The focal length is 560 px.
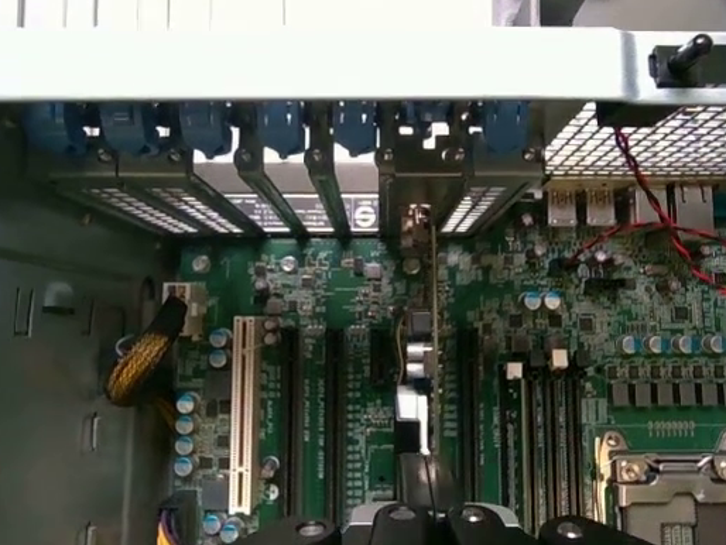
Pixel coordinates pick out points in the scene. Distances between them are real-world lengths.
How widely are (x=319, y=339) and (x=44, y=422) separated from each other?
0.12 metres

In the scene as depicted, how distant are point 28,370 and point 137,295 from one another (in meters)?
0.08

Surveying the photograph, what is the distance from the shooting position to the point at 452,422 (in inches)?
10.15

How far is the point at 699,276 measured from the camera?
0.851 feet

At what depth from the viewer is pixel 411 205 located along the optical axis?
0.654 feet

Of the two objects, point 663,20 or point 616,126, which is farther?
point 663,20

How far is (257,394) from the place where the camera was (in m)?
0.26

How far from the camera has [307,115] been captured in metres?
0.16

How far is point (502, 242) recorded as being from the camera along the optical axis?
267mm

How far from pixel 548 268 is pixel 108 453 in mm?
205

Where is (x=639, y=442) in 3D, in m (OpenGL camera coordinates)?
(0.129, -0.079, -0.254)

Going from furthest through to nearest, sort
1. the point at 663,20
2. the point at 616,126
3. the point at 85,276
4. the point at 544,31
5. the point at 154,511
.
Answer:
the point at 663,20 → the point at 154,511 → the point at 85,276 → the point at 616,126 → the point at 544,31

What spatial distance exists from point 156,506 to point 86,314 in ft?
0.33

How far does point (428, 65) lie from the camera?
11.9cm

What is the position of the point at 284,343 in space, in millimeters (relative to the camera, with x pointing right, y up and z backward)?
(-36, -33, -261)

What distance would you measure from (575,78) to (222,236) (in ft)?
0.62

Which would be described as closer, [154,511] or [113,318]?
[113,318]

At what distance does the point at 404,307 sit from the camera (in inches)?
10.42

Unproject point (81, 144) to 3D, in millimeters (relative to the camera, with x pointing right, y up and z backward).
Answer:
(-79, 36, -156)

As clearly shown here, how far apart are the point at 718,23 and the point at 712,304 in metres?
0.15

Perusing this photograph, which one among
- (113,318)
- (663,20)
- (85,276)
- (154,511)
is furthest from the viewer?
(663,20)

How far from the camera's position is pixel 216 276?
0.27 m

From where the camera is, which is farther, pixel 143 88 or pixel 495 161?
pixel 495 161
